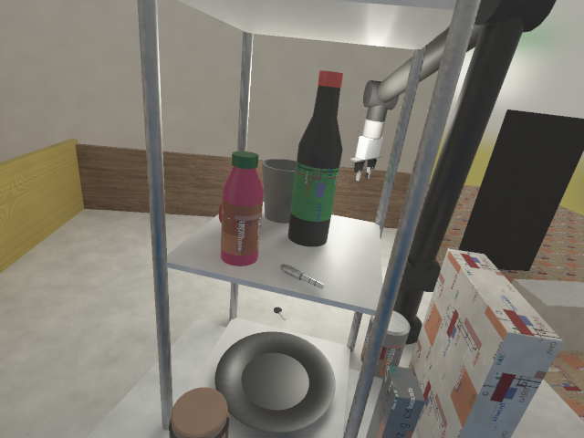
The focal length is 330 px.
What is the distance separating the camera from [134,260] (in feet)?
3.01

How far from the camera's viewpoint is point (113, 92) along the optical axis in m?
2.26

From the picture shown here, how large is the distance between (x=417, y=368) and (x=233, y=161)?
481mm

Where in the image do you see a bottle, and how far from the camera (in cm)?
(318, 167), 42.7 cm

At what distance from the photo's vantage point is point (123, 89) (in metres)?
2.29

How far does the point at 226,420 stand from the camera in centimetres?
40.4

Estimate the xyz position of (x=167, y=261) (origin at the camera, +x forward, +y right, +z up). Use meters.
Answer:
(0.395, -0.150, -0.051)

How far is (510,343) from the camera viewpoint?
350 mm

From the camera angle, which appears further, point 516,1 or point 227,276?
point 516,1

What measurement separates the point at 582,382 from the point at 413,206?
7.069 feet

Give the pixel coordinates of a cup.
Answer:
[278,188]

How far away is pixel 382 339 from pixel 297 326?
415mm

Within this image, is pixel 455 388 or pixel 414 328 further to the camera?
pixel 414 328

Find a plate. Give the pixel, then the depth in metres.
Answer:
(276, 381), 0.588 metres

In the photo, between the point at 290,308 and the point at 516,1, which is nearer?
the point at 516,1

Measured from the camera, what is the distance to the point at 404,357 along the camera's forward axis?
695 mm

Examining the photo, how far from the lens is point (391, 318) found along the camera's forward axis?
633 millimetres

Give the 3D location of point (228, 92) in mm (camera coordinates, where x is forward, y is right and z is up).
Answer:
(2750, -531, 1057)

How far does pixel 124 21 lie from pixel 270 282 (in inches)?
97.55

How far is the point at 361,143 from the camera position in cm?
99.0
